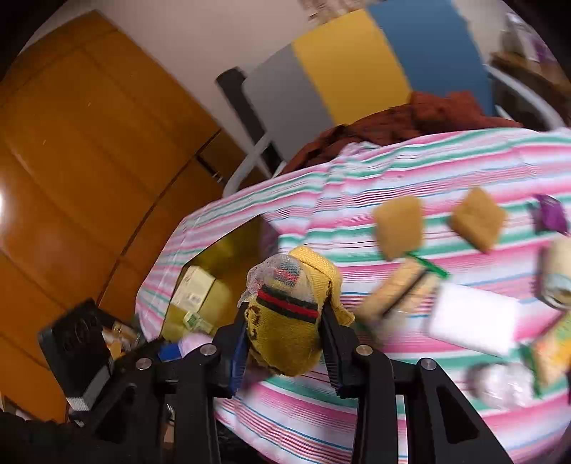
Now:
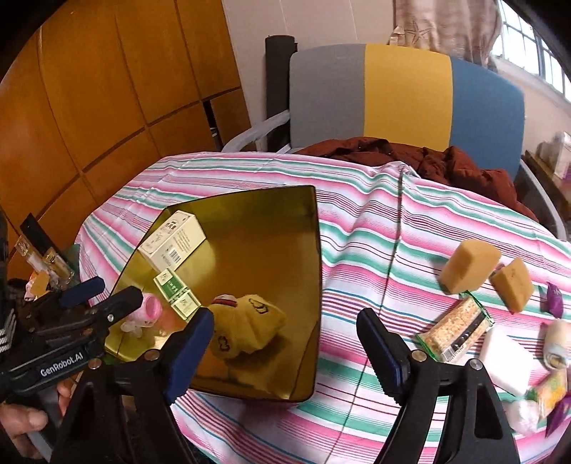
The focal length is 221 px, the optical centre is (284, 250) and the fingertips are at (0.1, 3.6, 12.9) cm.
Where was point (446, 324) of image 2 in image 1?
[381, 294]
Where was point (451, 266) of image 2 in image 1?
[379, 235]
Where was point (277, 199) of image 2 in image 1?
[256, 229]
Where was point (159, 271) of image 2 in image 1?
[186, 312]
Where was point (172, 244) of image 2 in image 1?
[191, 291]
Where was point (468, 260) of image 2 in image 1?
[380, 226]
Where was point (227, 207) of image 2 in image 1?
[225, 249]
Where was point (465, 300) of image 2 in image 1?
[403, 262]
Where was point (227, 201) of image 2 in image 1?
[219, 247]
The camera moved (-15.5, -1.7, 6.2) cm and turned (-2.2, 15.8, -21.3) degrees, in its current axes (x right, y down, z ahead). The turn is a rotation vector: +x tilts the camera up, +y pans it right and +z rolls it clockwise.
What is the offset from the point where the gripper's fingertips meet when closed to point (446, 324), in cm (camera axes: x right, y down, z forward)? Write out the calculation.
Match in image 1: (381, 294)
Lens distortion: too large to triangulate
Estimated depth ≈ 17.5 cm
Right of the camera ≈ 17.1 cm
Down from the camera ≈ 7.7 cm
Offset = (right, down, depth) - fingertips = (17.1, 7.7, 17.5) - (0.1, 3.6, 12.9) = (17.0, 4.1, 4.6) cm
Between the fingers? no
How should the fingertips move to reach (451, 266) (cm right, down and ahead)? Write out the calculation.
Match in image 1: (379, 235)
Lens distortion: too large to triangulate
Estimated depth ≈ 20.2 cm
Right of the camera ≈ 19.5 cm
Down from the camera ≈ 1.8 cm
Offset = (right, down, depth) - fingertips = (19.5, 1.8, 20.2) - (0.1, 3.6, 12.9) = (19.4, -1.8, 7.3) cm
Between the fingers? no
